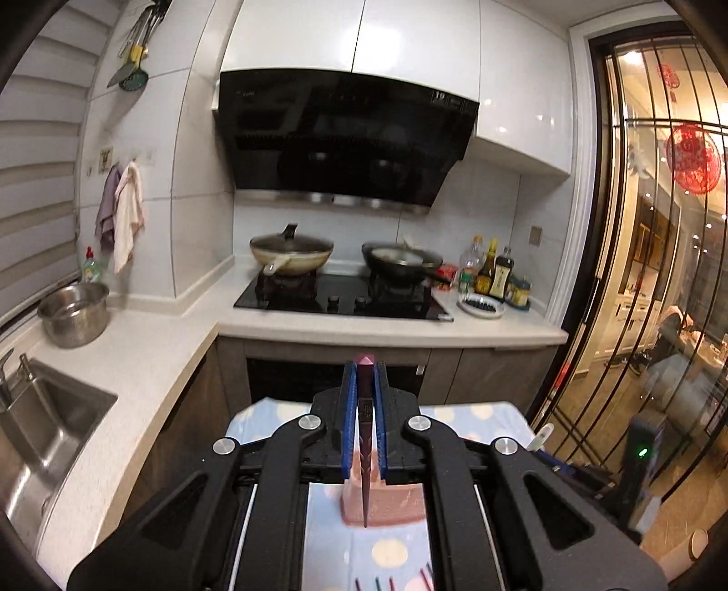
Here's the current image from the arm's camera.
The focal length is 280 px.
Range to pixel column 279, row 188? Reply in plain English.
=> The camera sees pixel column 279, row 188 at a depth of 110.8cm.
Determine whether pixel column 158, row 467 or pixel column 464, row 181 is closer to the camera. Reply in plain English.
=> Looking at pixel column 158, row 467 and pixel column 464, row 181, what sits nearer the lens is pixel column 158, row 467.
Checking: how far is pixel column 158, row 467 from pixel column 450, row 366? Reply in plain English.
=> The vector from pixel column 158, row 467 to pixel column 450, row 366 has a length of 90.2cm.
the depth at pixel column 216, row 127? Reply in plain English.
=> The camera is separated from pixel column 216, row 127 by 77.9cm.
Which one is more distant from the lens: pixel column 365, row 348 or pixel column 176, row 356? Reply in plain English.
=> Between pixel column 365, row 348 and pixel column 176, row 356, the object deeper in the scene is pixel column 365, row 348.
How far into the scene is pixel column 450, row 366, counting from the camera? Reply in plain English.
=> In this image, the depth of pixel column 450, row 366 is roughly 91.5cm.
